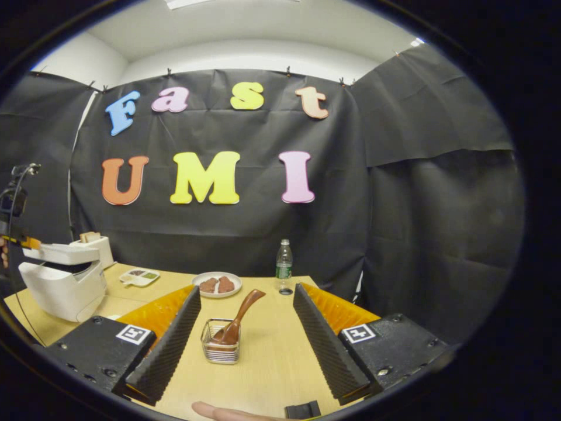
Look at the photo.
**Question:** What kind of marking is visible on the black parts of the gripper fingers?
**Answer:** Each side bears a square black-and-white fiducial marker.

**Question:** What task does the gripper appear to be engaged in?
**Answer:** Tabletop manipulation of kitchen items

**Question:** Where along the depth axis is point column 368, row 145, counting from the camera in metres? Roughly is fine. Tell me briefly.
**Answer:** About 0.92 m.

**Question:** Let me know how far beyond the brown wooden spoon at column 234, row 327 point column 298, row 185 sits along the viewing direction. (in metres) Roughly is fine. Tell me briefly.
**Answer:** 0.62 m farther.

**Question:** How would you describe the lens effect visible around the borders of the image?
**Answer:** The image shows wide-angle fisheye distortion with dark, rounded borders.

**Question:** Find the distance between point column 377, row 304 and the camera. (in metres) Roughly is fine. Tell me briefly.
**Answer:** 0.79 m or so.

